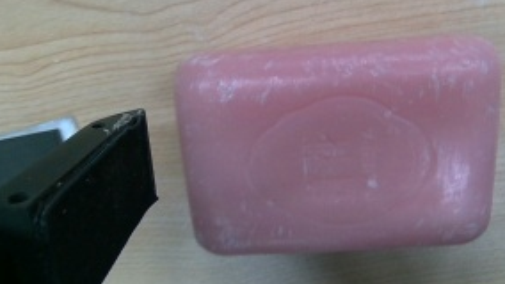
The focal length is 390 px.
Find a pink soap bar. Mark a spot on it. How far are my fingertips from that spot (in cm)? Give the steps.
Where the fingertips would meet: pixel (336, 124), depth ≈ 11.2 cm
Pink soap bar: pixel (340, 134), depth ≈ 8.8 cm
Forward = object depth - fingertip depth = 8.8 - 11.2 = -2.4 cm
Right of the fingertips ≈ -0.1 cm
Down from the fingertips ≈ 0.2 cm
Distance = sqrt(forward^2 + right^2 + down^2) = sqrt((-2.4)^2 + (-0.1)^2 + 0.2^2) = 2.4 cm
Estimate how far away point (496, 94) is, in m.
0.086
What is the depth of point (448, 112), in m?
0.086
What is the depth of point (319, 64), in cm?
8.6
